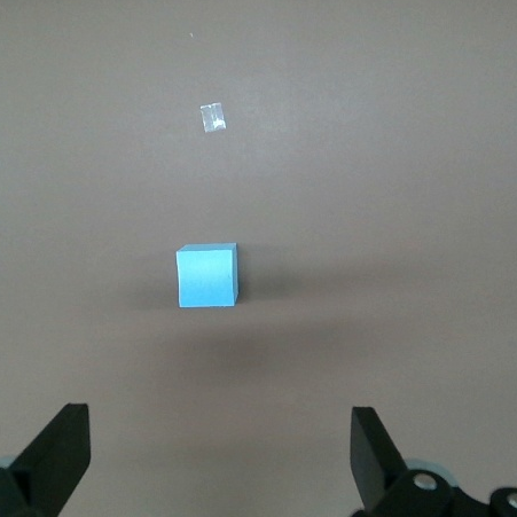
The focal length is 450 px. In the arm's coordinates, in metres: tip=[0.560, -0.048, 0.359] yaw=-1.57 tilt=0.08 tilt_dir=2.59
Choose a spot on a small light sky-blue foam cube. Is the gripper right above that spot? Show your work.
Small light sky-blue foam cube: pixel (206, 265)
Where the gripper would land: (255, 249)
Offset right in the picture ≈ -0.048 m
Offset up in the picture ≈ -0.005 m
Picture right, in the arm's axes = (cos(yaw), sin(yaw)) = (cos(-1.57), sin(-1.57)) = (0.001, -1.000)
Picture up, in the arm's axes = (-sin(yaw), cos(yaw)) = (1.000, 0.001)
Move = offset right × picture right + offset up × picture up = -0.048 × (0.001, -1.000) + (-0.005) × (1.000, 0.001) = (-0.005, 0.048) m
Goal = tip + move = (0.560, -0.048) + (-0.005, 0.048) = (0.555, 0.000) m
Distance to move = √((-0.005)² + 0.048²) = 0.048 m
Lined up (within 0.02 m)? 0.048 ≥ 0.02, so no
